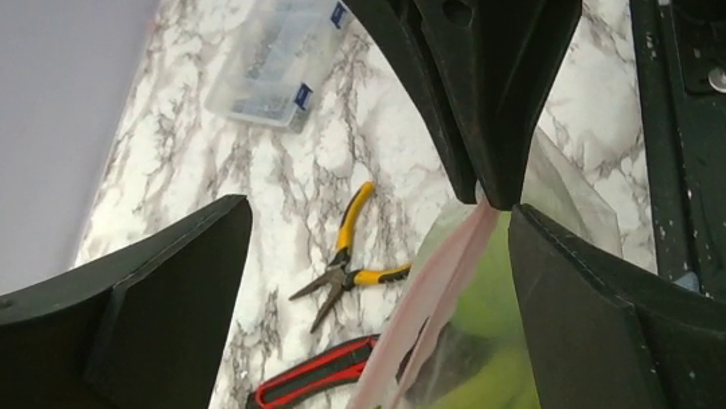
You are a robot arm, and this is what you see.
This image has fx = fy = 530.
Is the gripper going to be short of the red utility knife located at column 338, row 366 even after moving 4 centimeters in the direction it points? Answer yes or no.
Yes
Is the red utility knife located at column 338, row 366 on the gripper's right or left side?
Left
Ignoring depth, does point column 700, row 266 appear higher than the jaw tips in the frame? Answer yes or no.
No
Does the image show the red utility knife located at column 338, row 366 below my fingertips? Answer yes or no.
Yes
